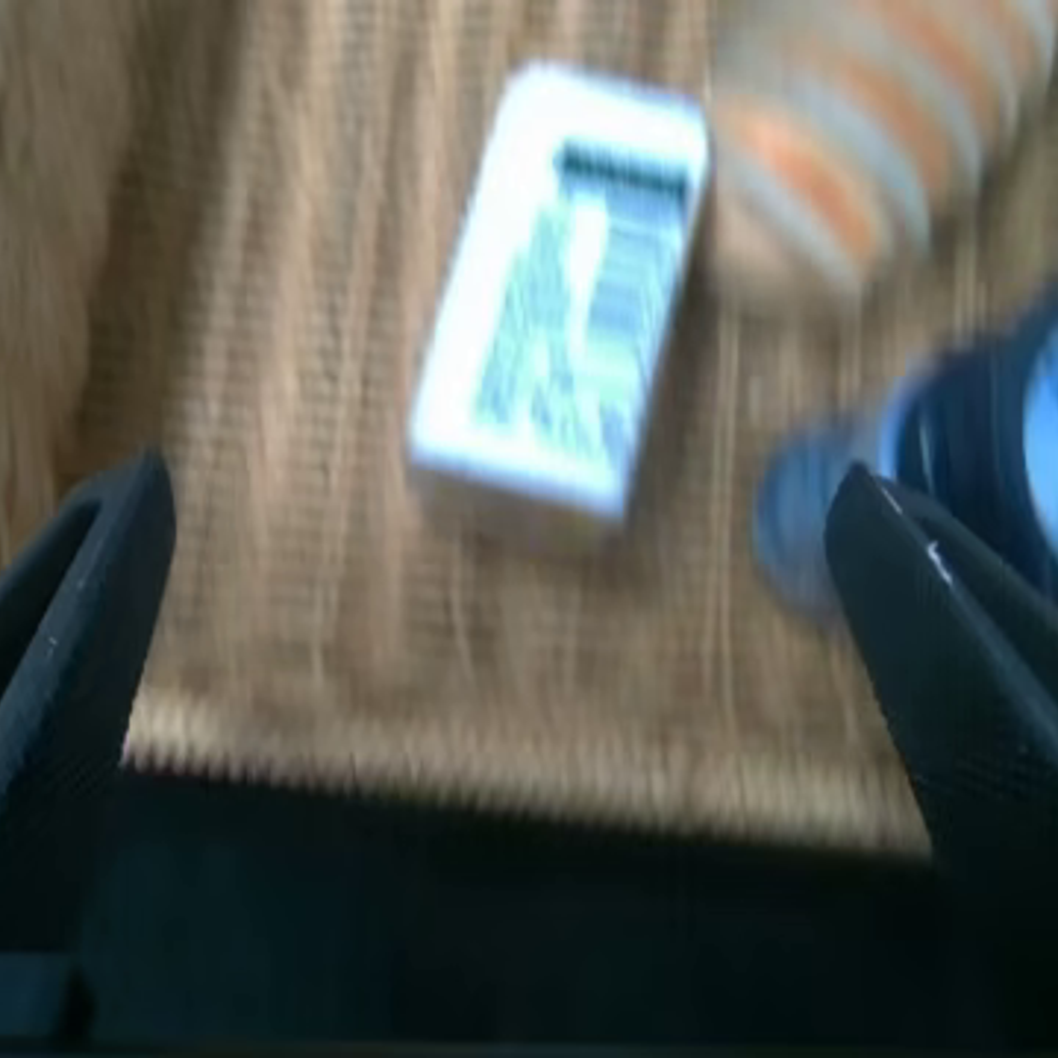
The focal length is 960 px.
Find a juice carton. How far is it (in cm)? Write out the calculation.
Location: (559, 295)
Opposite edges: (454, 261), (670, 317)
Size in pixels = √((670 - 454)² + (317 - 261)²) = 223 px
True size ≈ 4.1 cm
Depth = focal length · true size / size in pixels = 960 · 4.1 / 223 = 17.7 cm
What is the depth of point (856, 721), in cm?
21.1
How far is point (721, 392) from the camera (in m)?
0.221
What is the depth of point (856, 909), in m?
0.209
